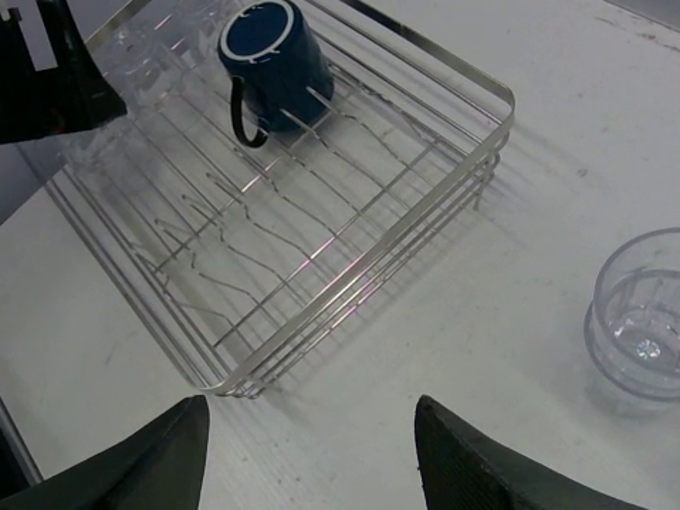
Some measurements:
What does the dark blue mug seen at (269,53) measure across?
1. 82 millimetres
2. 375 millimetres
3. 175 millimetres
1. 82 millimetres

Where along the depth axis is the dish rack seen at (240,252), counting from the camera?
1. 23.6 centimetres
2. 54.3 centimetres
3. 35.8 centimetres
2. 54.3 centimetres

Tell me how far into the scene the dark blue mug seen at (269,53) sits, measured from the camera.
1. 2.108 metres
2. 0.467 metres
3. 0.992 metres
2. 0.467 metres

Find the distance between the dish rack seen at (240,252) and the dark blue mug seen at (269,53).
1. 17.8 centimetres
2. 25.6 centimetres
1. 17.8 centimetres

